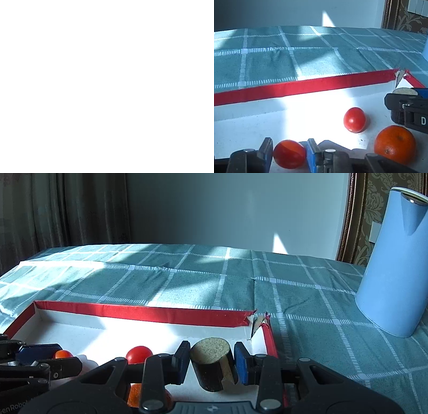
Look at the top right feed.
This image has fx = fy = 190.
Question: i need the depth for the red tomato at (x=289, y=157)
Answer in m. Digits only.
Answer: 0.137

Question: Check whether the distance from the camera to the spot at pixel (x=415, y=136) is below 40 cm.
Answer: Yes

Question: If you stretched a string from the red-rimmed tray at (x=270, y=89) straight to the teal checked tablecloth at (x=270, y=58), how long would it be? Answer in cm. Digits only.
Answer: 14.1

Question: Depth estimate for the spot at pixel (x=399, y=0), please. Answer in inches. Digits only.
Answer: 32.9

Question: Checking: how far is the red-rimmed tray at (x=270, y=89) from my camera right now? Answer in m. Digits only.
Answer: 0.206

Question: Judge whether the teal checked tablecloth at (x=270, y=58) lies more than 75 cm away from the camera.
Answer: No

